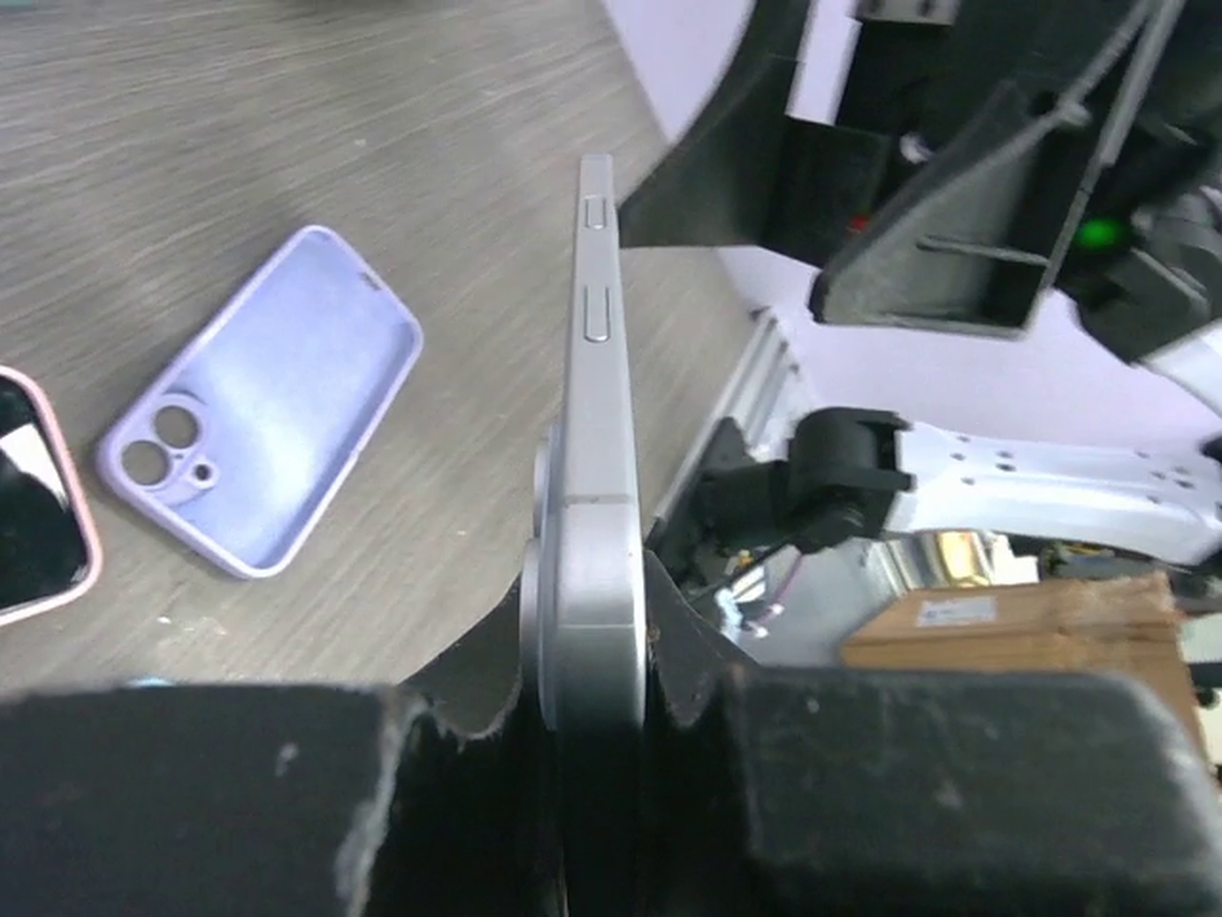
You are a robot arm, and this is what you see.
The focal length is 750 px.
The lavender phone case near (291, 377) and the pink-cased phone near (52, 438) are 9.8 centimetres apart.
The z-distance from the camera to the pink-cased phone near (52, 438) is 22.8 centimetres.
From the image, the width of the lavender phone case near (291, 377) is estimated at 7.8 centimetres.
